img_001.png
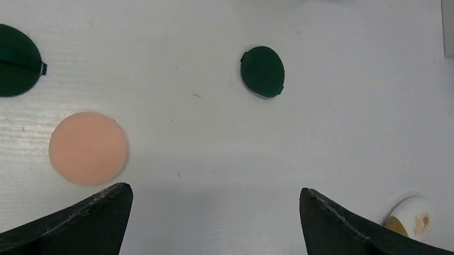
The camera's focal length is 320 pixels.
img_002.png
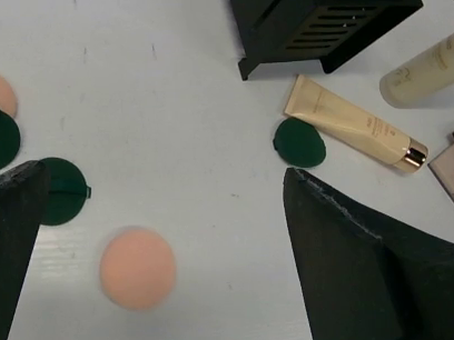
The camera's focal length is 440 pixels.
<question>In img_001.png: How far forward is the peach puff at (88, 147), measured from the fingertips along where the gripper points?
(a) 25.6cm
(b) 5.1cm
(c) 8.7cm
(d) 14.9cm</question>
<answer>(c) 8.7cm</answer>
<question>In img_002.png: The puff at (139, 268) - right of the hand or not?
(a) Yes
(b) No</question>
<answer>(b) No</answer>
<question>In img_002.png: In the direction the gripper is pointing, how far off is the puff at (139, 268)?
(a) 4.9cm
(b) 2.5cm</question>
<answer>(a) 4.9cm</answer>
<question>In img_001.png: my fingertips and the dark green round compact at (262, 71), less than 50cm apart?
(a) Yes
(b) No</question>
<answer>(a) Yes</answer>
